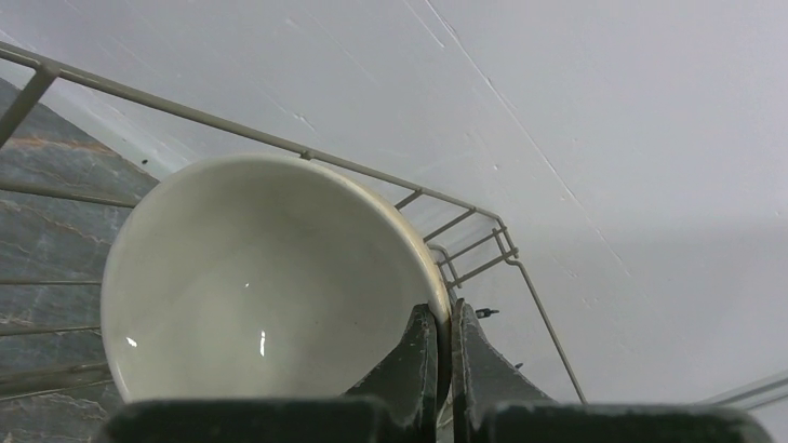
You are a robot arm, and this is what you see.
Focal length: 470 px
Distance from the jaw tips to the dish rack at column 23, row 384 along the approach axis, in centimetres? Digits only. 1.6
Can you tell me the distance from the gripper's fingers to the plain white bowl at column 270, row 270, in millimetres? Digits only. 69
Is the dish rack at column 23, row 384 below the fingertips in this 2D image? yes
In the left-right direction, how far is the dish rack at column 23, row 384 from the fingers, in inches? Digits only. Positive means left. 8.3
